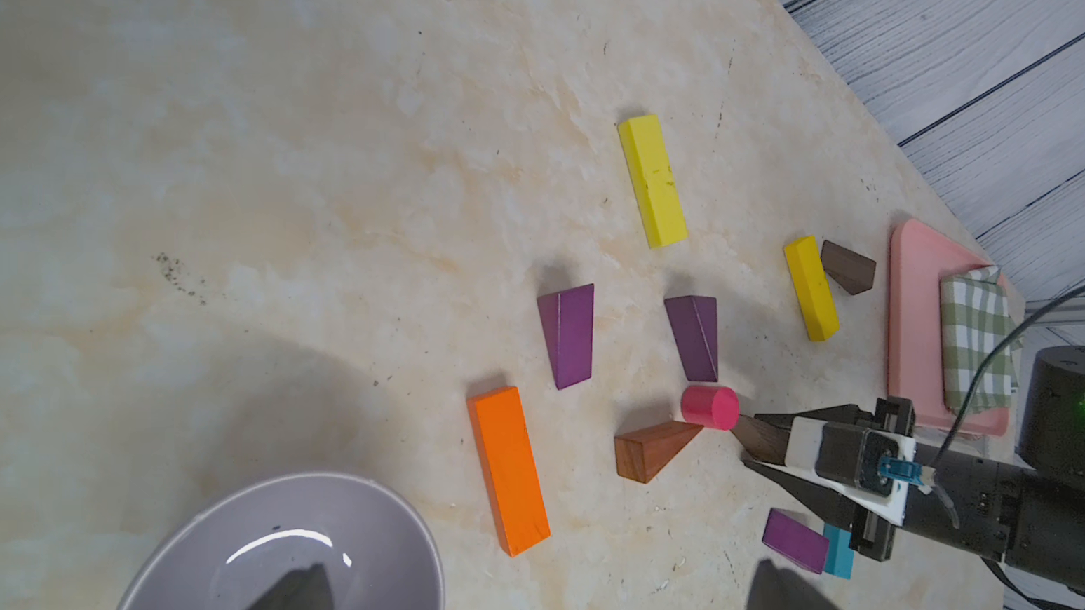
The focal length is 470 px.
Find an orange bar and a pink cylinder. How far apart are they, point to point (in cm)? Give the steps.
Orange bar: at (494, 409), depth ≈ 27.5 cm
Pink cylinder: at (709, 404), depth ≈ 34.1 cm
Difference in the image plane ≈ 15.1 cm
Depth difference = 34.1 - 27.5 = 6.6 cm
Distance = √(difference in the image plane² + depth difference²) = √(15.1² + 6.6²) = 16.5 cm
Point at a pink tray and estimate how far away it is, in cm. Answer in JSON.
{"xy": [928, 258], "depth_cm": 57.1}
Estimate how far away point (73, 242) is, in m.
0.200
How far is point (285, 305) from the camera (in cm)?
23.7
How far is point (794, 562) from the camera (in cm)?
40.2
